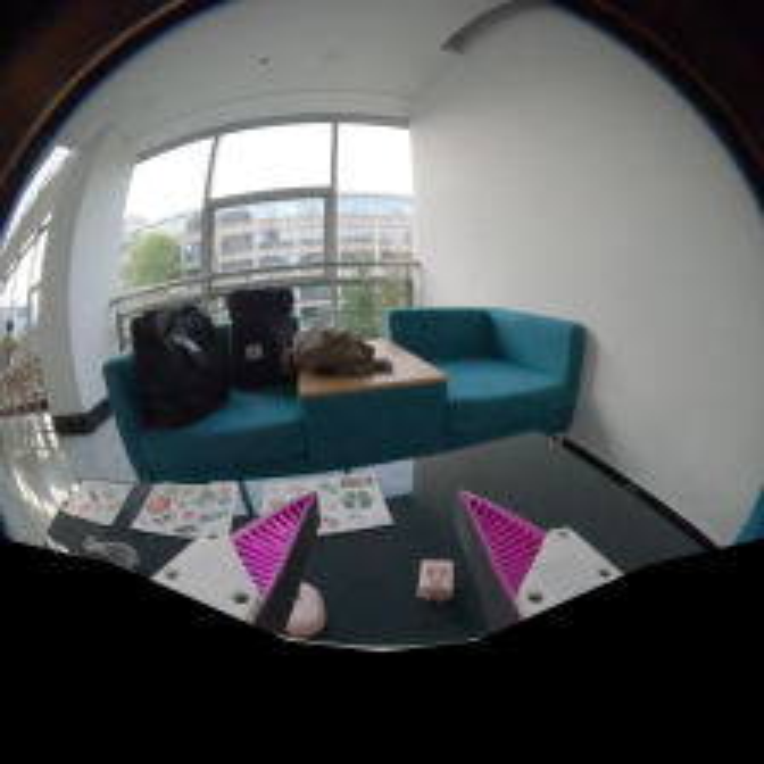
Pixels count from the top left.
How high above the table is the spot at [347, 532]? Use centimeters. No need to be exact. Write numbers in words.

zero centimetres

